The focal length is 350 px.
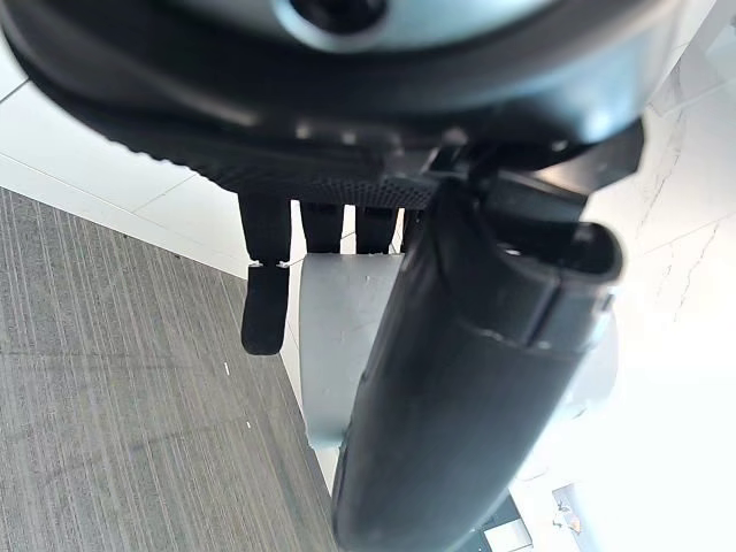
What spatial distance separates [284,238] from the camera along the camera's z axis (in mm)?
145

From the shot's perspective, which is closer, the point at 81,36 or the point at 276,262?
the point at 81,36

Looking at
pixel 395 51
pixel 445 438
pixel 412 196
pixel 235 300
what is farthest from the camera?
pixel 235 300

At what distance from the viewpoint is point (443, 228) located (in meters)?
0.057

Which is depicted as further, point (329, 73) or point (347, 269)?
point (347, 269)

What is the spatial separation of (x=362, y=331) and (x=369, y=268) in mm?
28

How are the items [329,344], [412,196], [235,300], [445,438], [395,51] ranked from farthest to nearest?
[235,300] > [329,344] > [412,196] > [445,438] > [395,51]

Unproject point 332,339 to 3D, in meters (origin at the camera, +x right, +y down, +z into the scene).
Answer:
(-0.019, 0.019, 0.130)

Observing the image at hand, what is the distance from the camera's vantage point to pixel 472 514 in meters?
0.069

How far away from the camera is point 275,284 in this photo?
15.0 centimetres

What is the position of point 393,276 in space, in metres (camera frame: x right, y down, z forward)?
(0.004, -0.005, 0.140)

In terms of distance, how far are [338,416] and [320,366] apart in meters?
0.020

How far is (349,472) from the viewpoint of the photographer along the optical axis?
0.257 ft

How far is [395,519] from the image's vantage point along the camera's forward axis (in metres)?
0.073

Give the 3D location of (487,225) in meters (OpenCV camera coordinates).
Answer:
(0.017, -0.010, 0.056)

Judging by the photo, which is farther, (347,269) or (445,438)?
(347,269)

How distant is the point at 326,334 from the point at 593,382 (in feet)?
0.327

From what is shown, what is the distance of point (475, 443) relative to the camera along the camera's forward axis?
61 mm

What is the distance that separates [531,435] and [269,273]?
0.396ft

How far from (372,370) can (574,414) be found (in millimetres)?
98

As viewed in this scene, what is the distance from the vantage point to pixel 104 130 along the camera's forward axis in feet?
0.187

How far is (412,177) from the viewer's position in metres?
0.063
